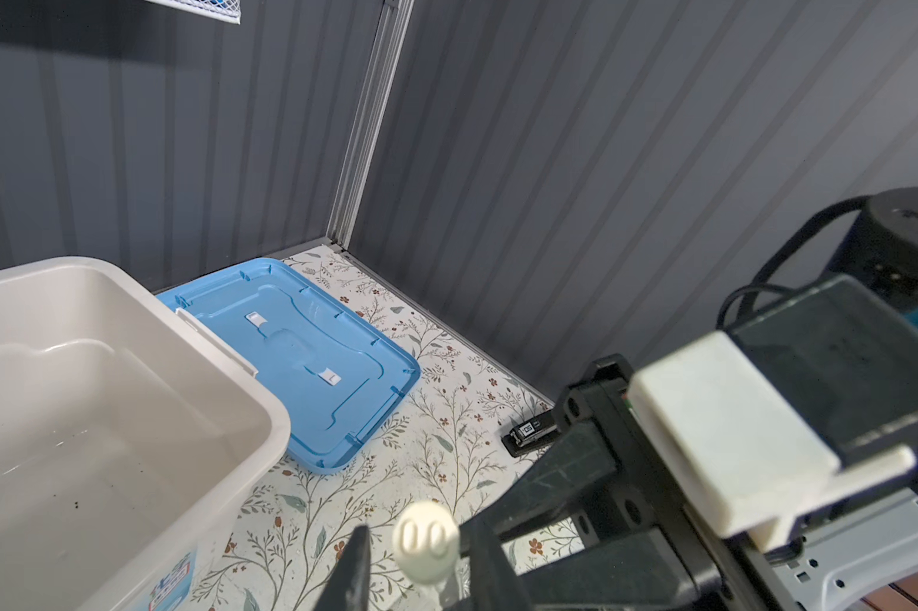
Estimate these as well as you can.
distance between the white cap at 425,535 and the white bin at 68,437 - 44 cm
